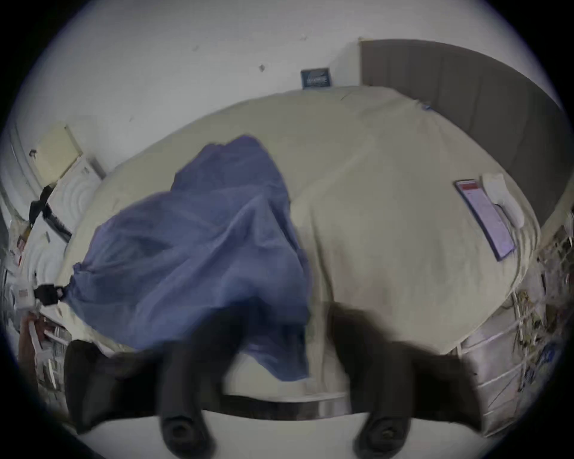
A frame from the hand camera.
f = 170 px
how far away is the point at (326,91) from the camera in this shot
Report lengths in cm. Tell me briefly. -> Somewhere near 61.1 centimetres.
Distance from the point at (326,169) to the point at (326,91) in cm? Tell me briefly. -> approx 66.4 centimetres
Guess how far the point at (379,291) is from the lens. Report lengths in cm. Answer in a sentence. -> That's 15.5 centimetres.
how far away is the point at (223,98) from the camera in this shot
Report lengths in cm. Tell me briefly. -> Roughly 79.7 centimetres.
